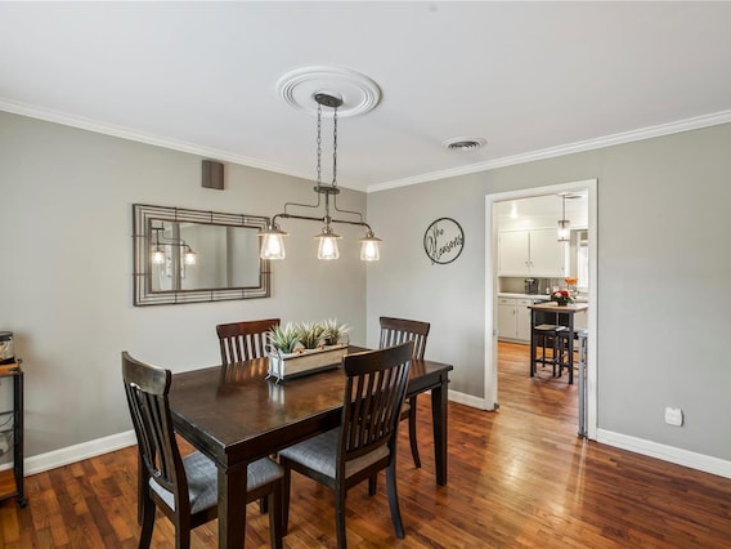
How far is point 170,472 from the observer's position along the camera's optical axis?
1.51m

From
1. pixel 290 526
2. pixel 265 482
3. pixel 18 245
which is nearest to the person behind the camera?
pixel 265 482

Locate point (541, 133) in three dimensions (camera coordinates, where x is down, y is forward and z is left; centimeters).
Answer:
(-107, 293, -134)

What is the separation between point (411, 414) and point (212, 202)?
8.01ft

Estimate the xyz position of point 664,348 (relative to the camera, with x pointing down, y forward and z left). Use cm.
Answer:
(54, 281, -219)

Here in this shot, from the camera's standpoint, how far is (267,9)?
5.17 ft

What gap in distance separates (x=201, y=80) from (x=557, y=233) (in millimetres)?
6295

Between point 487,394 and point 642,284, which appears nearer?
point 642,284

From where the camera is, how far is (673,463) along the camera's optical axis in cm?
276

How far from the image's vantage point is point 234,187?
3.60 m

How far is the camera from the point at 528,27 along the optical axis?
1.67m

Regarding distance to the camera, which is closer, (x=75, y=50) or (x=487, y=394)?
(x=75, y=50)

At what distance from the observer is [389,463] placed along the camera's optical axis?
204 centimetres

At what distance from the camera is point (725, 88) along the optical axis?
2.20 meters

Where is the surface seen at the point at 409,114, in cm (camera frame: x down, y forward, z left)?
(-107, 258, -30)

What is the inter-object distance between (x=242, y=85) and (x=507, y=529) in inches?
112

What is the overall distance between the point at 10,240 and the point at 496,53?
309 cm

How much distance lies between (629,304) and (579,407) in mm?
961

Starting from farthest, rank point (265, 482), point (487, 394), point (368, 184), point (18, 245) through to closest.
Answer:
point (368, 184)
point (487, 394)
point (18, 245)
point (265, 482)

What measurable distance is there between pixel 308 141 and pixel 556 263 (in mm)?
5440

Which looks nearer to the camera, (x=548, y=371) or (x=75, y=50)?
(x=75, y=50)

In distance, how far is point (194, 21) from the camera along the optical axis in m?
1.65

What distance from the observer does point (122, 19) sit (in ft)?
5.41
